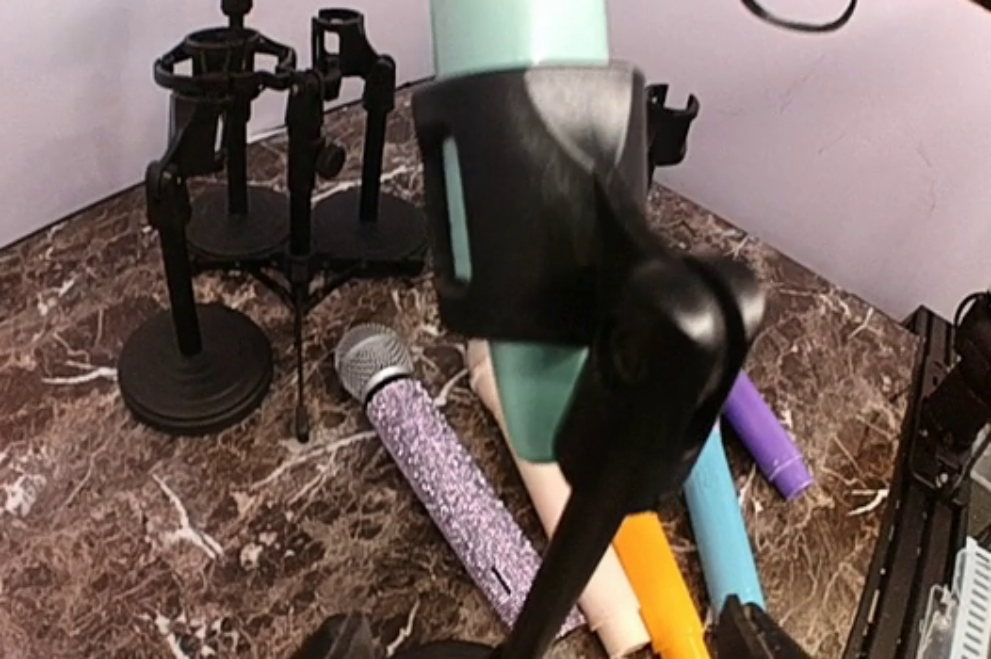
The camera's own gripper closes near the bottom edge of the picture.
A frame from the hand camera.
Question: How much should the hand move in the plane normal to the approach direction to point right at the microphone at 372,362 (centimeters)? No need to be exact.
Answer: It's 10 centimeters left and 11 centimeters down in the gripper's frame.

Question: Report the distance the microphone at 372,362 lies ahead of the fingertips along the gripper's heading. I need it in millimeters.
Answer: Something like 283 millimeters.

